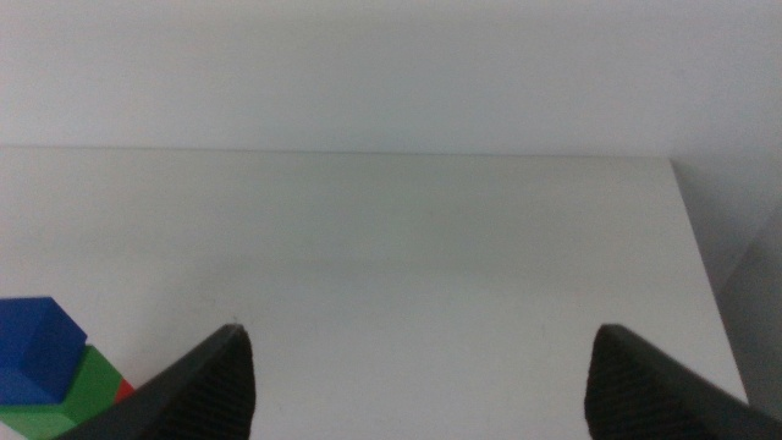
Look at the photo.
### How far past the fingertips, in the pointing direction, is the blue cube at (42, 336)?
0.193 m forward.

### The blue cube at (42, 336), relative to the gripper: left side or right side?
Left for the blue cube at (42, 336).

